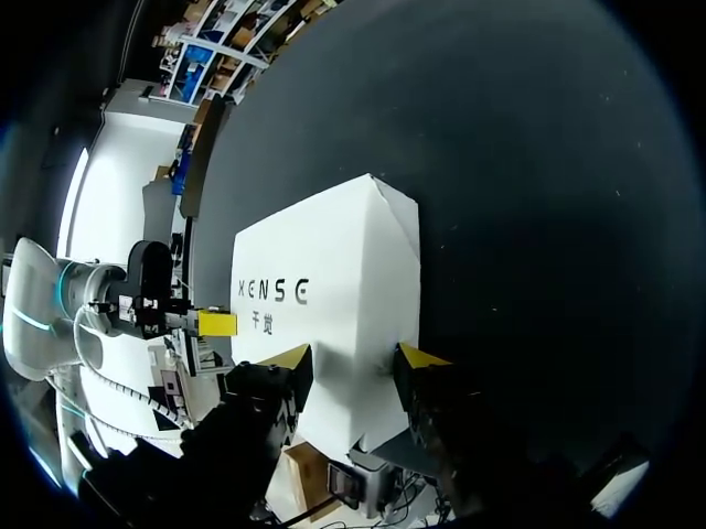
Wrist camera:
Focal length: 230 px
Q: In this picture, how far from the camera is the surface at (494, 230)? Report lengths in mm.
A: 100 millimeters from the camera.
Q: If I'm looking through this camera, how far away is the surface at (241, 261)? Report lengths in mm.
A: Depth: 209 millimeters.
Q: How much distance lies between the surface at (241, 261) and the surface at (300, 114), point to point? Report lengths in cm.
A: Close to 19.3 centimeters.
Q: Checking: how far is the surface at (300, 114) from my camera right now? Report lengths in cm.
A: Depth: 24.0 centimeters.
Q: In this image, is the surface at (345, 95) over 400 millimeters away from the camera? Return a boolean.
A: False
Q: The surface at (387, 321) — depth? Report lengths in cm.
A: Depth: 10.8 centimeters.
